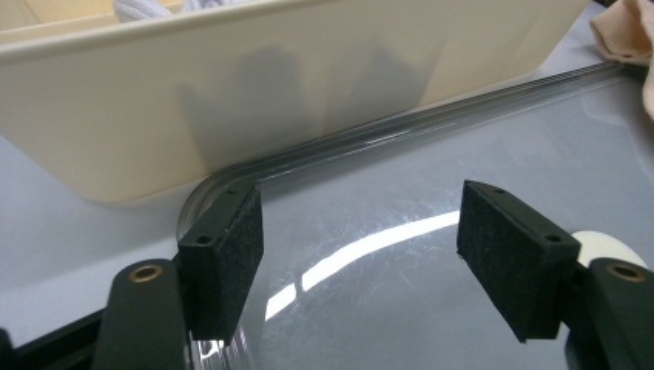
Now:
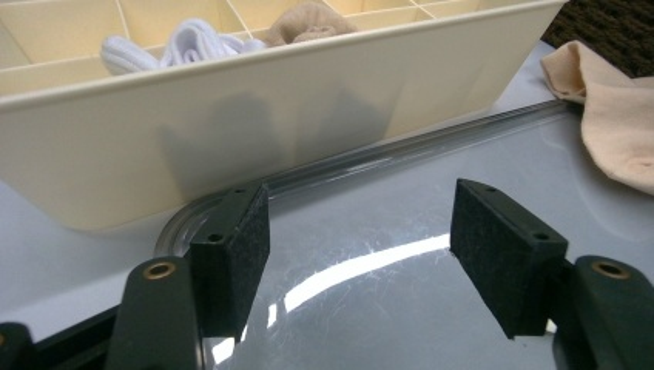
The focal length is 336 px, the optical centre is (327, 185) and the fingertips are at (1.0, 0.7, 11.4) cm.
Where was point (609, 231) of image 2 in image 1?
out of view
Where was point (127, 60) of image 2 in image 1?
[140, 11]
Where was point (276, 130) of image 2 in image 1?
[306, 92]
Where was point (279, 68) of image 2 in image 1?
[309, 17]
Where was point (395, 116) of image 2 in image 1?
[434, 79]
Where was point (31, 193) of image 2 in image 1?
[46, 160]
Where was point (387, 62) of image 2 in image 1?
[430, 13]
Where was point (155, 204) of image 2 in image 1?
[178, 174]
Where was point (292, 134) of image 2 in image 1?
[322, 98]
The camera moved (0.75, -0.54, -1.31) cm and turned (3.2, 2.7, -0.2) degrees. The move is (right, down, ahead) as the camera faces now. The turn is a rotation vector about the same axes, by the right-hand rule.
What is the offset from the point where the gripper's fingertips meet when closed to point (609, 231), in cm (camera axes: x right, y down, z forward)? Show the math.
Match in image 1: out of view, so can't triangulate
Depth by eye ≈ 17.8 cm
Right of the camera ≈ 15.1 cm
Down from the camera ≈ 2.5 cm
Offset = (right, down, depth) - fingertips = (15.1, 2.5, 17.8) - (1.0, 0.7, 11.4) = (14.1, 1.8, 6.4) cm
Is that point where the fingertips would close? no
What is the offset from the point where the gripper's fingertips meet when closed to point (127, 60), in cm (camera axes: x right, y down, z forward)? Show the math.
Match in image 1: (140, 11)
Lens distortion: small
Corrected for the turn = (140, 11) rotated by (-3.2, -2.7, 0.2) degrees = (125, 29)
Disparity in y = 29 - 60 = -31 px
Pixels from centre = 29 - 185 = -156 px
Depth = (focal length × move down - pixels from centre × move ahead) / disparity = (336 × (-0.54) - (-156) × (-1.31)) / (-31) = (-181.44 - 204.36) / (-31) = -385.8 / (-31) = 12.4 cm
Right of the camera = (x - centre x) × depth / focal length = (127 - 327) × 12.4 / 336 = -7.4 cm
Down from the camera = (y - centre y) × depth / focal length = (60 - 185) × 12.4 / 336 = -4.6 cm
Offset = (right, down, depth) - fingertips = (-7.4, -4.6, 12.4) - (1.0, 0.7, 11.4) = (-8.4, -5.3, 1.0) cm
Is that point where the fingertips would close? no
